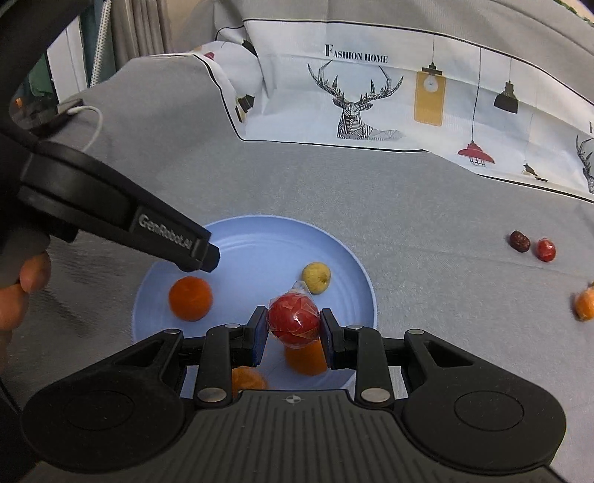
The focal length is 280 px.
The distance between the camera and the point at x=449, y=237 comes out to 0.29 m.
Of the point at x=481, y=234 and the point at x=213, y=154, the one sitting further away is the point at x=213, y=154.
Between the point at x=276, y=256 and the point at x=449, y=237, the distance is 0.20 m.
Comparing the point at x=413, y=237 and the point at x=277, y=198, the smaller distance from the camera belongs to the point at x=413, y=237.
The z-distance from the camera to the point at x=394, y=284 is 0.25 m.
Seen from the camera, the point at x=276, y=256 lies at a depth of 0.26 m.
